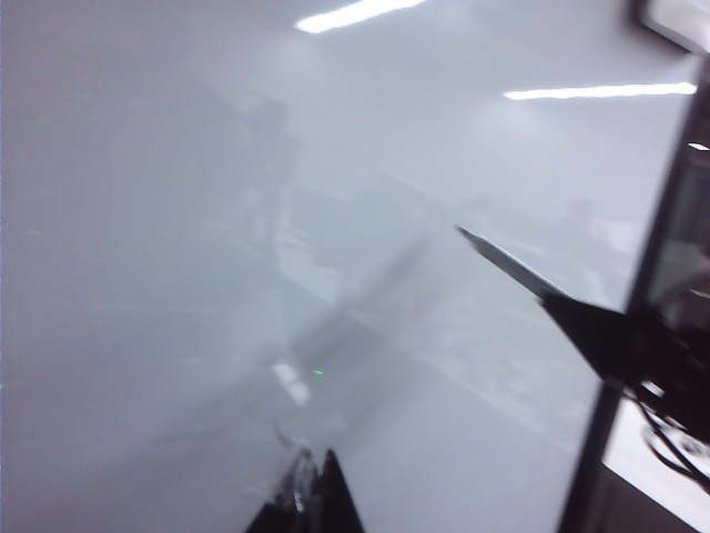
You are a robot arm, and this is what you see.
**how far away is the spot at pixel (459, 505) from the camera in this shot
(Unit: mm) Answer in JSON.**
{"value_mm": 563}

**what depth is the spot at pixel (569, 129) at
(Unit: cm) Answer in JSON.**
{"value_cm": 50.2}

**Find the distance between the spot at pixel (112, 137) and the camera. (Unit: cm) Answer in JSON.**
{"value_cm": 30.2}

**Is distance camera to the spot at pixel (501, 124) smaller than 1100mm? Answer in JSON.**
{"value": true}

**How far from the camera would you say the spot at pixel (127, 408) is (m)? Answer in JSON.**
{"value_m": 0.350}

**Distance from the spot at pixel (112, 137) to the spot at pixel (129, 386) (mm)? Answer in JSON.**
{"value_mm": 167}

